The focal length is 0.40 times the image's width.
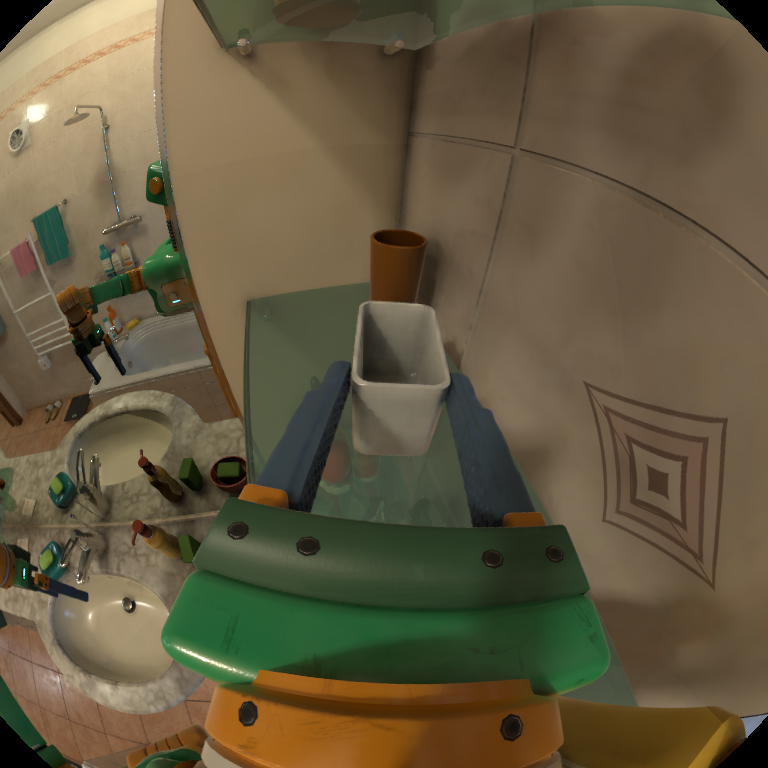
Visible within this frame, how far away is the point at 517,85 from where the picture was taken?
0.345 ft

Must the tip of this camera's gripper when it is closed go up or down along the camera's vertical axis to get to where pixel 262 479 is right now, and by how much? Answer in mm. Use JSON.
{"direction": "down", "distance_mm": 29}

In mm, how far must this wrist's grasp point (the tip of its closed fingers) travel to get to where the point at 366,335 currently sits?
62

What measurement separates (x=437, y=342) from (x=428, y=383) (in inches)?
1.28

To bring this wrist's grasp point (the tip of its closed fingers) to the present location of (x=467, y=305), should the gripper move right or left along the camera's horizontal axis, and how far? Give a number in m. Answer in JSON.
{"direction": "right", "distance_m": 0.058}

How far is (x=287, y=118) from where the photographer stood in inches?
7.65

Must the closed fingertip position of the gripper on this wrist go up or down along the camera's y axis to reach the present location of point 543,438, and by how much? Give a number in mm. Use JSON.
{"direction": "down", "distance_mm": 36}

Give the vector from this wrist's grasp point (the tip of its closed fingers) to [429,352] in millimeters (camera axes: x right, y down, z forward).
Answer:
(21, -19, 28)

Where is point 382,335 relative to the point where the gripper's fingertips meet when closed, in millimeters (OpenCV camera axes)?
(-9, -33, 49)

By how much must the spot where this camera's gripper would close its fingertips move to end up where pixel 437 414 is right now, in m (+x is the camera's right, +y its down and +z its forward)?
(0.021, 0.018, -0.003)

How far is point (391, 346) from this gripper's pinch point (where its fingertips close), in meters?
0.062

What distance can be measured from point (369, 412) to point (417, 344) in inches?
3.26

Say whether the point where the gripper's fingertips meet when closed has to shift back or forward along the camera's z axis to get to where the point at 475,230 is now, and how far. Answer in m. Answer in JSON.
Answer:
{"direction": "forward", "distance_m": 0.027}

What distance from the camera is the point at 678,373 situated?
0.270ft

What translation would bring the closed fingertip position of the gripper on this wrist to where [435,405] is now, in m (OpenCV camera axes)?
(0.018, 0.013, -0.011)

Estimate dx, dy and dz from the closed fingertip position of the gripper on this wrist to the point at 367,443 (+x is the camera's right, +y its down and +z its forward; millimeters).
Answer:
(-18, 38, 15)

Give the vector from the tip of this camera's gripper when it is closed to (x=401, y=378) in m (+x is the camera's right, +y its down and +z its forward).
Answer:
(0.006, -0.003, 0.074)

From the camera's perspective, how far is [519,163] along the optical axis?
0.440 ft

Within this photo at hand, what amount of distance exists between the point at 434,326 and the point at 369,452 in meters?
0.089

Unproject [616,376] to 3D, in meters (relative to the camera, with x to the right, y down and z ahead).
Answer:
(0.109, -0.004, 0.115)
